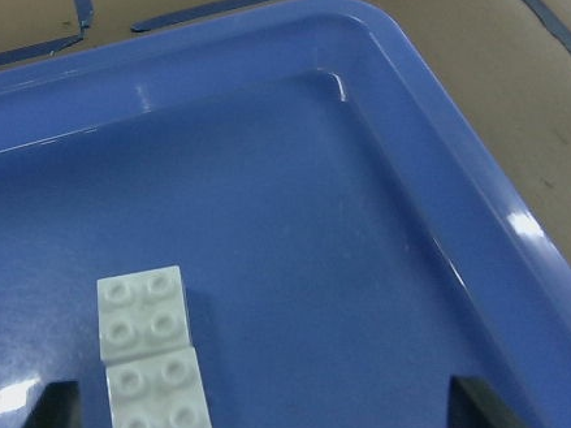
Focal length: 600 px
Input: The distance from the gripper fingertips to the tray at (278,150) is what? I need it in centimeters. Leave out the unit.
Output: 14.3
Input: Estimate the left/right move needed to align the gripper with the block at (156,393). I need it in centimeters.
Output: left by 3.2
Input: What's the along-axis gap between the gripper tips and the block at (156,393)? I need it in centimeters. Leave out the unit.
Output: 4.3
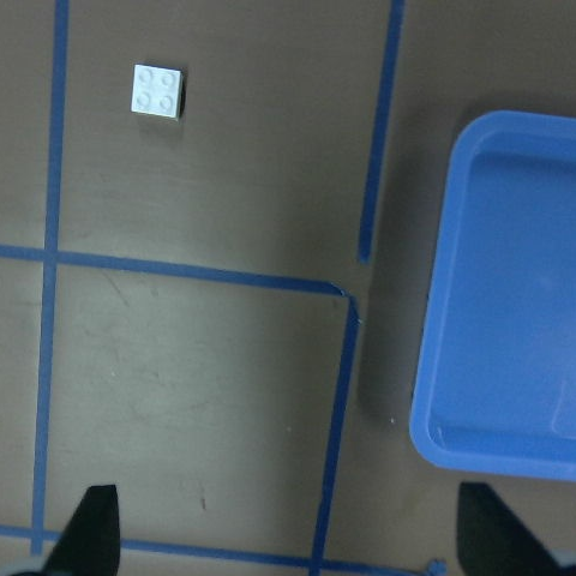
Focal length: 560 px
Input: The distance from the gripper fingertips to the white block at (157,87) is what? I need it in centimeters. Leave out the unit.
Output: 32.4
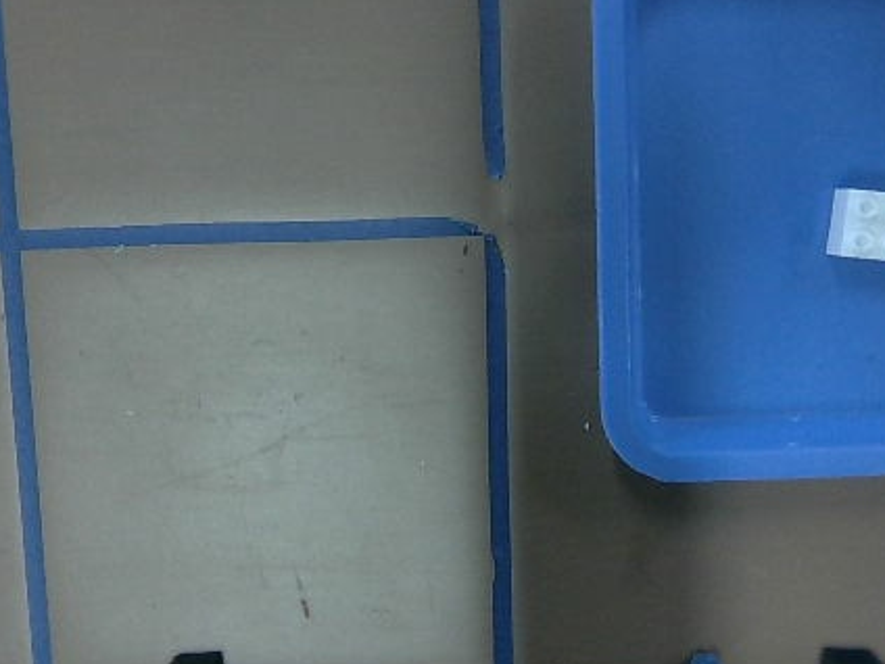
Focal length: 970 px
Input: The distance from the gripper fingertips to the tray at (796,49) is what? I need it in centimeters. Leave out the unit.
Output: 39.0
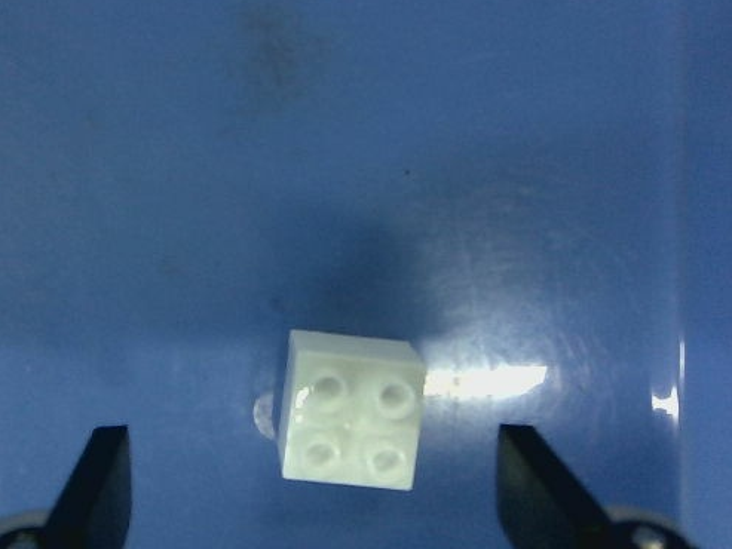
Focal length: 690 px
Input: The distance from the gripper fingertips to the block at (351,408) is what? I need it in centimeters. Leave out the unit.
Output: 1.2
